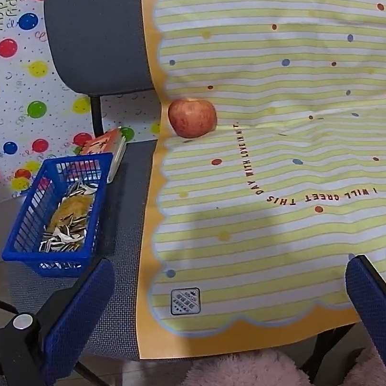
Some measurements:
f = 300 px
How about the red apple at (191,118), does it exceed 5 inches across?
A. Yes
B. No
B.
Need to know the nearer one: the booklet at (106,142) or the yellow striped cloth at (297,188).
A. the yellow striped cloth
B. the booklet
A.
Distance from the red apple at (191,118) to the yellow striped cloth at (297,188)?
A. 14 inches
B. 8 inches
B.
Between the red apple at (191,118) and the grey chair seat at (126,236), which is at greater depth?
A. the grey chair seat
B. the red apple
B.
